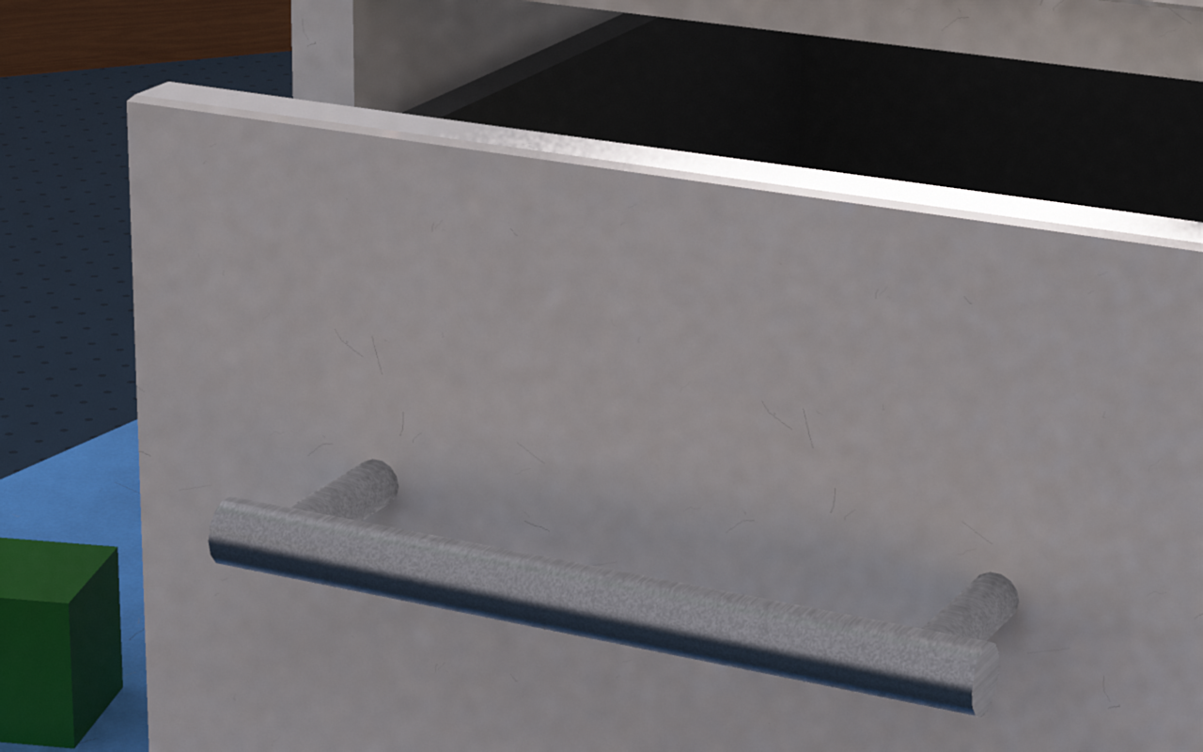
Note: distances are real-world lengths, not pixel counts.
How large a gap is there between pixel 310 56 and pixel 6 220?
2.847 metres

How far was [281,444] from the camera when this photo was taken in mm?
597

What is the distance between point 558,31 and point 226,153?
171mm

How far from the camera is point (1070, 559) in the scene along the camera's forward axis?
53.8 centimetres

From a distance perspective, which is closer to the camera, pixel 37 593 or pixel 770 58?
pixel 37 593

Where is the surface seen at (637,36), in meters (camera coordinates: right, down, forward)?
(0.007, -0.069, 0.740)

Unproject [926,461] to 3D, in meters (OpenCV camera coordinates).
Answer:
(0.049, 0.013, 0.544)

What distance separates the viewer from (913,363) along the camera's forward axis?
54.1 centimetres

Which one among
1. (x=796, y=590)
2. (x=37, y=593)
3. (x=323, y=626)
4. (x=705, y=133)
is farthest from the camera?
(x=705, y=133)

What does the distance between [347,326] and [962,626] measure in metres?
0.119

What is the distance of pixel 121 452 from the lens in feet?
2.697

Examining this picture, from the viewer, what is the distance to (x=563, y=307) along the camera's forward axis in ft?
1.854

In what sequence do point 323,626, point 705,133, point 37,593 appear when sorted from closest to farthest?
point 323,626 → point 37,593 → point 705,133

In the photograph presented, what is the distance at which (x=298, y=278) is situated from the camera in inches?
23.08

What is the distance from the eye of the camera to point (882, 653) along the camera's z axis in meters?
0.517

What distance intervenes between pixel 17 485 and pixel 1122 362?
34.5 centimetres

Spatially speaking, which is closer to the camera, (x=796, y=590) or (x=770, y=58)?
(x=796, y=590)

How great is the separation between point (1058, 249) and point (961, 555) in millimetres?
51

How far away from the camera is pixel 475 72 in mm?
714

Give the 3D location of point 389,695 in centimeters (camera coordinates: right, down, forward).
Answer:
(-3.5, 5.3, 60.2)

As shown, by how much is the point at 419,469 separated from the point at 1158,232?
0.435 ft

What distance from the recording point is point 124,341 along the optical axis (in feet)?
10.241
